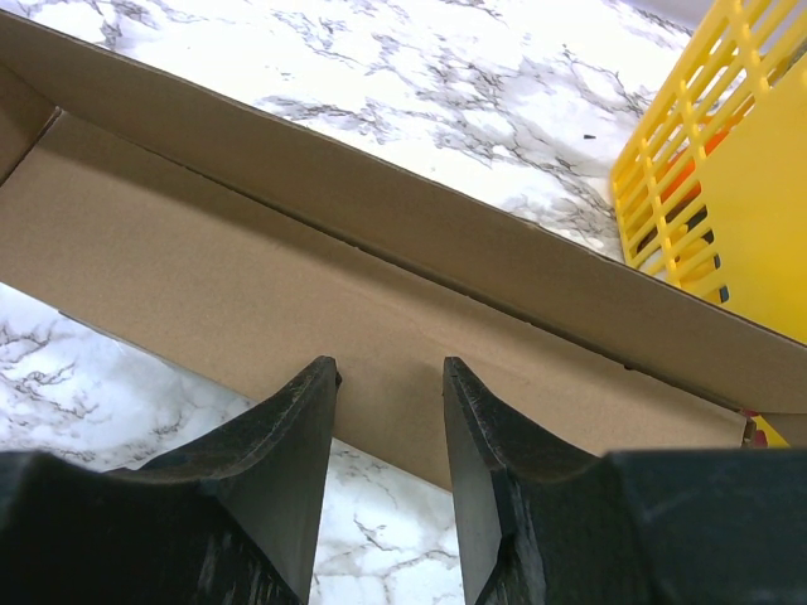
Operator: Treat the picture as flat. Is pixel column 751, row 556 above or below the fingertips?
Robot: below
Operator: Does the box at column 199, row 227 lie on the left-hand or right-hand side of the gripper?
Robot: left
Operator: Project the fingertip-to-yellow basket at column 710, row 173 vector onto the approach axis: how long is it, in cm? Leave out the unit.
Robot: 14.3
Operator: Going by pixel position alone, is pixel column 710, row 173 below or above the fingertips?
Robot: above
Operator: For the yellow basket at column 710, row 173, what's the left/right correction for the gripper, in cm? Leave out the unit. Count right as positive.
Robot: +17.1
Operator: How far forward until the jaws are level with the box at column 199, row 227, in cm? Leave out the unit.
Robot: 4.2
